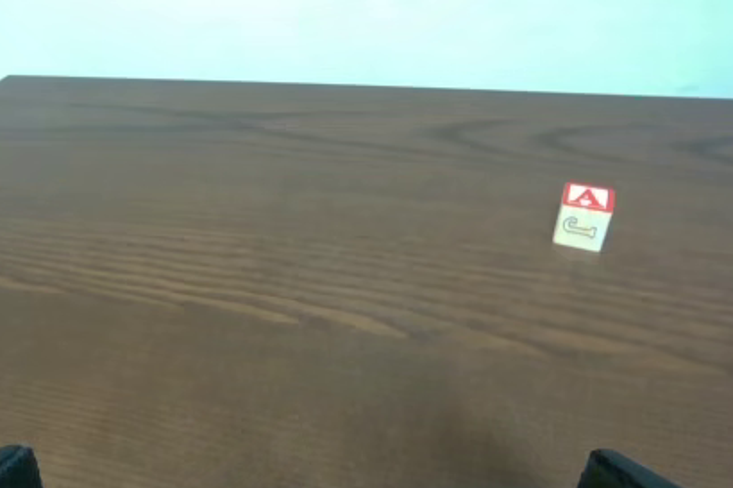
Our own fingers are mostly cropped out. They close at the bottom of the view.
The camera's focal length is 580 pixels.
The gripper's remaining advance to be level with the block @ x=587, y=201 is 274mm.
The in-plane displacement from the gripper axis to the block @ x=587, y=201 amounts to 178mm to the right and 47mm down.
